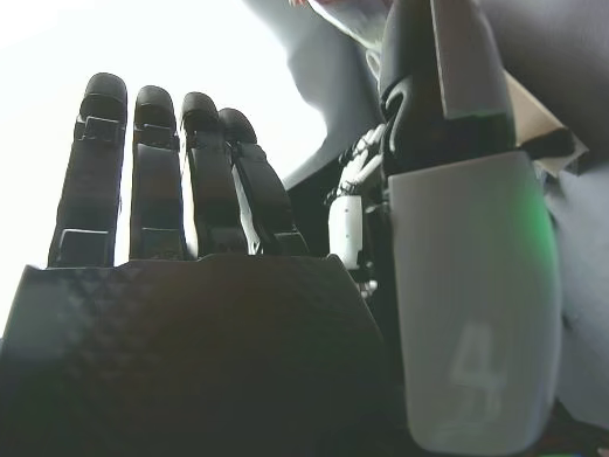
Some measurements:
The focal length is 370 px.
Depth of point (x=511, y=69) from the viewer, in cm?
That's 26.0 centimeters.
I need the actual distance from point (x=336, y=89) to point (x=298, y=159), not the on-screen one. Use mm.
Approximately 124 millimeters.
